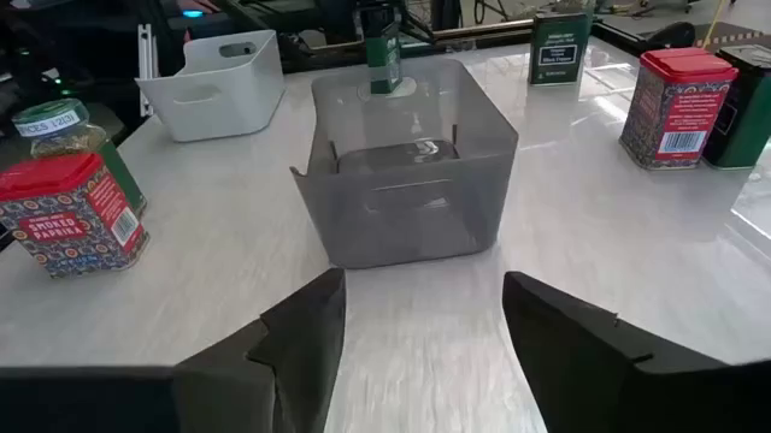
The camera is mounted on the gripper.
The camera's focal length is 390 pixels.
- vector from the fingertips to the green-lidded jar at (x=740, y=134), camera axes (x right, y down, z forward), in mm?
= [276, -87, 204]
